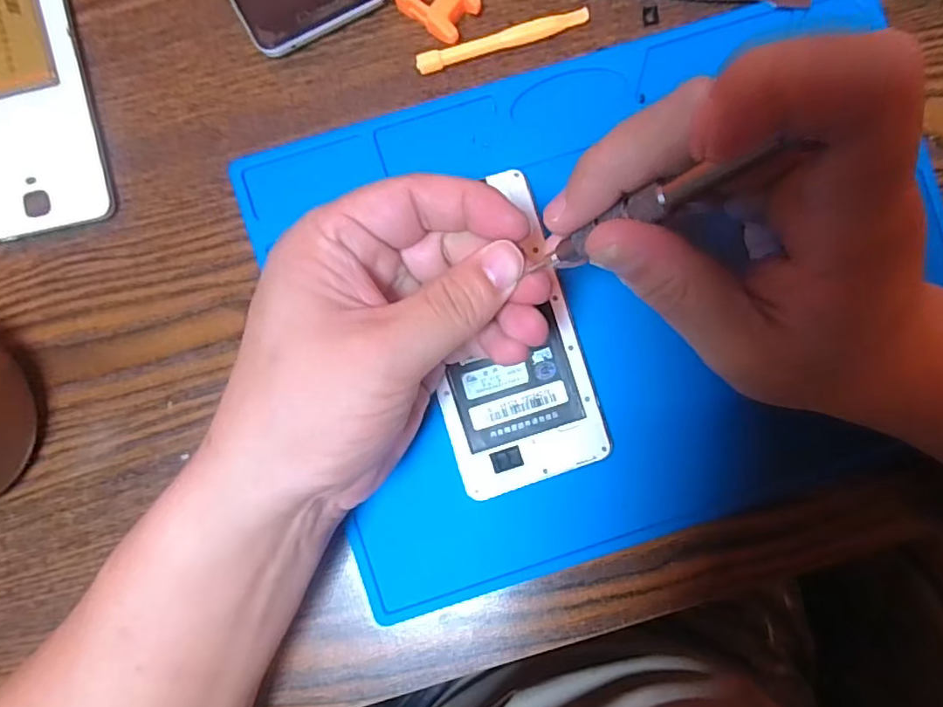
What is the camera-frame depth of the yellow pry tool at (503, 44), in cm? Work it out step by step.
Edges: (416, 66), (590, 15)
True span parallel to the image plane ≈ 8.7 cm
Apparent span = √((590 - 416)² + (66 - 15)²) = 181 px
Focal length ≈ 570 px
Depth = focal length × true span / apparent span = 570 × 8.7 / 181 = 27.4 cm
